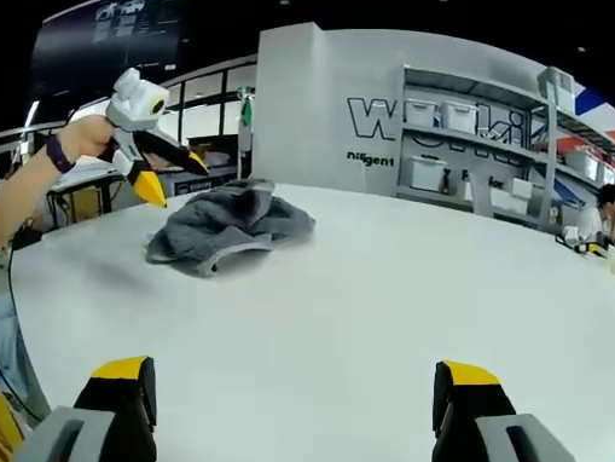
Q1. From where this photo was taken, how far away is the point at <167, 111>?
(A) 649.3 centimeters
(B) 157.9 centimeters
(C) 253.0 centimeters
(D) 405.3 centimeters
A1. D

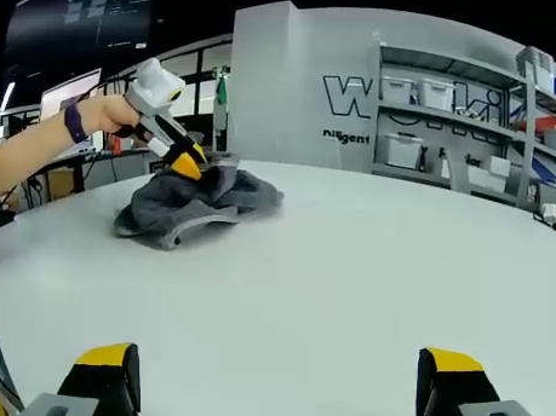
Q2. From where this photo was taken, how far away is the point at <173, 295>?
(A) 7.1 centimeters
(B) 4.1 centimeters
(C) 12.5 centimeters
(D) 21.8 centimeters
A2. D

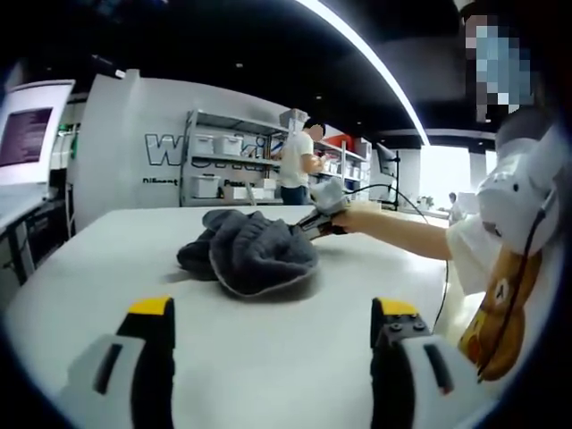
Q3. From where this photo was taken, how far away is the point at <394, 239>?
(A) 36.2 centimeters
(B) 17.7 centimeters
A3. A

